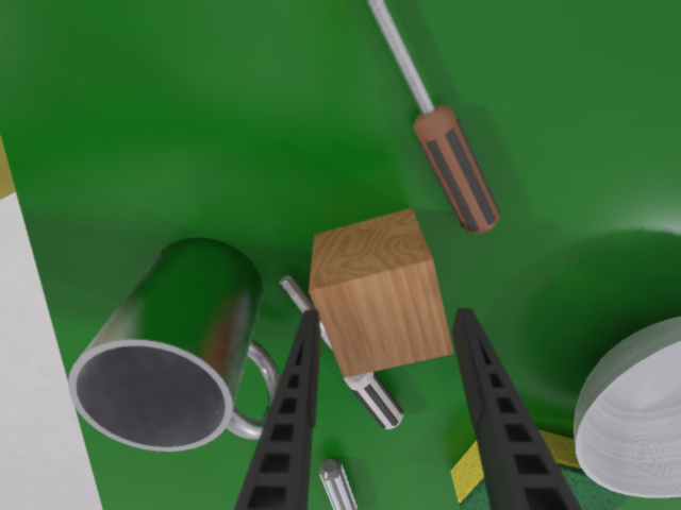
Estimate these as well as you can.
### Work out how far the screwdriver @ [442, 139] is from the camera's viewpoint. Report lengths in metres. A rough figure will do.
Its depth is about 0.19 metres.

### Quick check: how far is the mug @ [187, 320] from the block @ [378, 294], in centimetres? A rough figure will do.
About 8 centimetres, straight-line.

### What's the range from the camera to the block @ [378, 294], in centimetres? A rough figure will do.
19 centimetres.

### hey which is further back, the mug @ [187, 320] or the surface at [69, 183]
It's the surface at [69, 183].

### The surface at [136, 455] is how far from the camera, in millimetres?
328 millimetres from the camera.

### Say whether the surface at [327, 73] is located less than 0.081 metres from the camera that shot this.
No.

